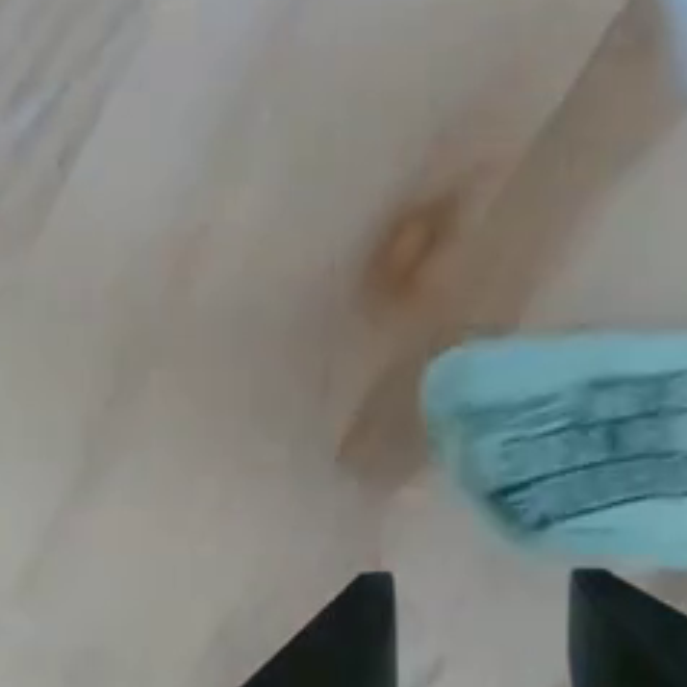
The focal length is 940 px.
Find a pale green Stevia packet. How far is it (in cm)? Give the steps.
Position in the image: (630, 448)
Endpoints: (626, 333), (626, 564)
Apparent size = 564 - 333 = 231 px
Real size ≈ 3.1 cm
Depth = focal length · real size / apparent size = 940 · 3.1 / 231 = 12.6 cm
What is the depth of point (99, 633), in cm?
13.2
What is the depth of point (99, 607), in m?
0.131
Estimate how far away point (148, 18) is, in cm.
10.7
